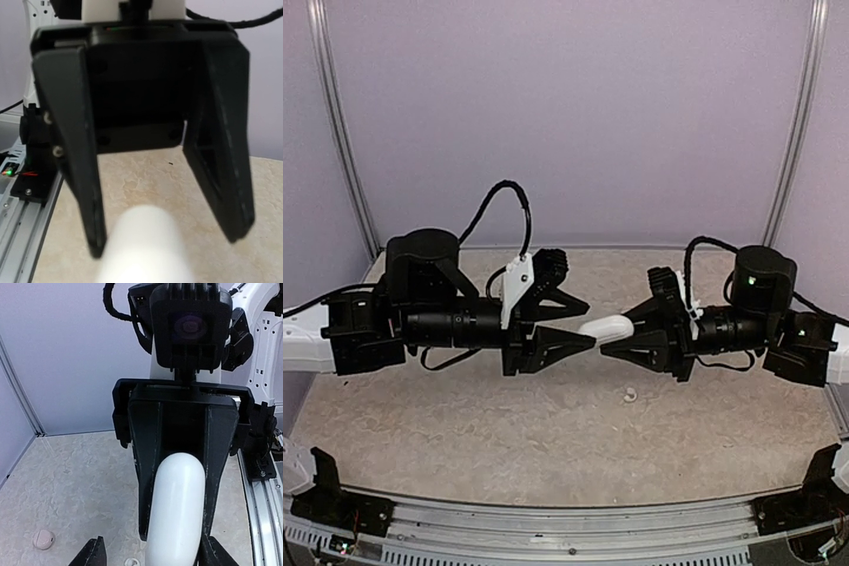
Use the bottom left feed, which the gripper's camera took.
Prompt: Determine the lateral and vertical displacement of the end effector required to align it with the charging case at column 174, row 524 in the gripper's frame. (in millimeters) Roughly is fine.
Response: The end effector points straight at the charging case at column 174, row 524 after shifting 9 mm to the right and 17 mm up.

